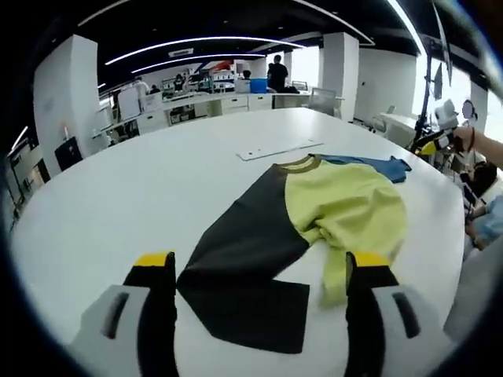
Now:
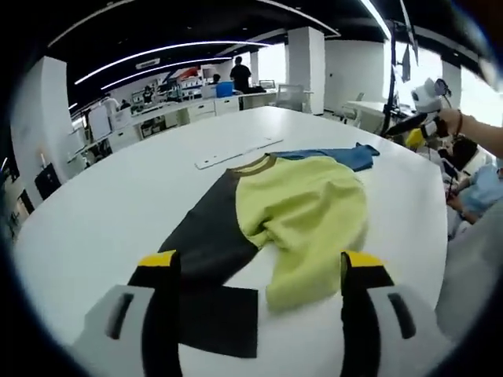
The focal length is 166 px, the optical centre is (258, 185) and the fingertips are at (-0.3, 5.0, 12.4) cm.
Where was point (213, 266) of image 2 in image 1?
[262, 260]
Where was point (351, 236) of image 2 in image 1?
[394, 243]
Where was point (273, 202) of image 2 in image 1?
[325, 201]
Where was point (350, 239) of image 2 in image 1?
[393, 245]
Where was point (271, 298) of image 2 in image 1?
[321, 293]
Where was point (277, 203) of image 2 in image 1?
[329, 203]
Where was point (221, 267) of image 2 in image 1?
[271, 261]
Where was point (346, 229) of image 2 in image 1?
[390, 235]
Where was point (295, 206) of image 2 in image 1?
[344, 208]
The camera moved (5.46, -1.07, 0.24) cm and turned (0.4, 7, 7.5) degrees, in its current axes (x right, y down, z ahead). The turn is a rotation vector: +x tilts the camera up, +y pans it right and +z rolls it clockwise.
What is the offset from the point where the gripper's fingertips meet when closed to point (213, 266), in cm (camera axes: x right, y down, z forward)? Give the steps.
Match in image 1: (262, 260)
Lens distortion: too large to triangulate
Estimated depth ≈ 18.6 cm
Right of the camera ≈ -5.7 cm
Down from the camera ≈ 10.2 cm
From the fingertips = (right, down, depth) − fingertips = (-5.7, 10.2, 18.6) − (-0.3, 5.0, 12.4) = (-5.4, 5.2, 6.2) cm
Between the fingers? no
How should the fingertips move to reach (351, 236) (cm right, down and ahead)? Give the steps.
Match in image 1: (394, 243)
Lens distortion: too large to triangulate
Estimated depth ≈ 18.2 cm
Right of the camera ≈ 11.9 cm
Down from the camera ≈ 6.6 cm
From the fingertips = (right, down, depth) − fingertips = (11.9, 6.6, 18.2) − (-0.3, 5.0, 12.4) = (12.2, 1.6, 5.8) cm
Between the fingers? no
